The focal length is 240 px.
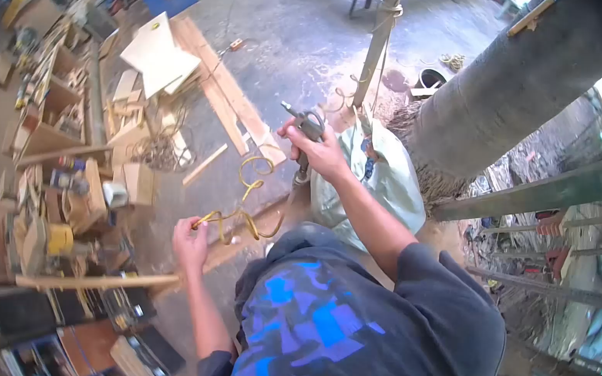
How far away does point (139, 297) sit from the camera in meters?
1.449

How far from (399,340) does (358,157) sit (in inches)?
36.10

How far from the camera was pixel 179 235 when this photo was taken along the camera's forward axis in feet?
1.506

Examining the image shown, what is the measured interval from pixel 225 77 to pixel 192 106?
0.382 meters

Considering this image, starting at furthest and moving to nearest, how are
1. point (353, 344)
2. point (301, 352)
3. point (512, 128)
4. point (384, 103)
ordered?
point (384, 103) → point (512, 128) → point (301, 352) → point (353, 344)

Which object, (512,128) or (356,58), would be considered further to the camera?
(356,58)

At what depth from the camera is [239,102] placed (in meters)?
1.744

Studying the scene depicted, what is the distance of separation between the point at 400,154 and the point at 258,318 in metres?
1.018

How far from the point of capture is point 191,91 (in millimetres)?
1790

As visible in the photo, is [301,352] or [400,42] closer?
[301,352]

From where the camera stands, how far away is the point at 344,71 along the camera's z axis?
1760 millimetres

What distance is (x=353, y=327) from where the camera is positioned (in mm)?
225

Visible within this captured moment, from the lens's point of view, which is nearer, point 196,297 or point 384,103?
point 196,297

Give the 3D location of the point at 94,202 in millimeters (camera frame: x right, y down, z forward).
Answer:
(-1424, 80, 1171)

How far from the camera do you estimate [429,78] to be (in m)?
1.513

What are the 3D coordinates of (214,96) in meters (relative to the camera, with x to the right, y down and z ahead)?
(-0.712, -0.763, 1.773)

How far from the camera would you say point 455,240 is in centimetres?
145.5

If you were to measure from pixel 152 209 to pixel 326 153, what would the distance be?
1739 mm

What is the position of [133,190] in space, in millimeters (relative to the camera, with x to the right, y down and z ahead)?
(-1261, 4, 1459)

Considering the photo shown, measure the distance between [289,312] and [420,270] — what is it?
0.644 feet

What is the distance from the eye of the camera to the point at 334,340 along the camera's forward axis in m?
0.218

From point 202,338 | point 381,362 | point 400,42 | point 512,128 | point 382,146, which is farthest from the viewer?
point 400,42

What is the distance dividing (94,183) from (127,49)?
1.915 meters
